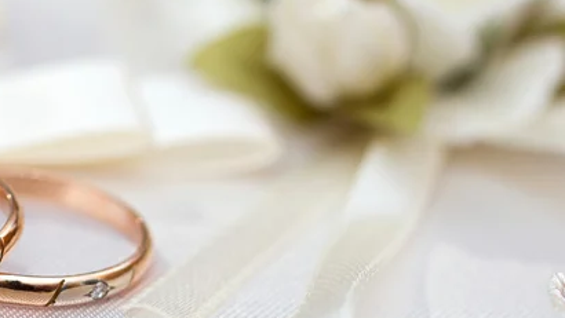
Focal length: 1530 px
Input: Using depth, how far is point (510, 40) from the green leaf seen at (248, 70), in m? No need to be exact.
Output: around 0.03 m
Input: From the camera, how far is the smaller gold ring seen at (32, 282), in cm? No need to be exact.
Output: around 13 cm
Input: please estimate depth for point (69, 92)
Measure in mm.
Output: around 166 mm
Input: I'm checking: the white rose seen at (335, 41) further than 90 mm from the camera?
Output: yep
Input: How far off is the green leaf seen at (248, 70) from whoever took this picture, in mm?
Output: around 175 mm
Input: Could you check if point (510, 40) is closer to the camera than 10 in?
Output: yep
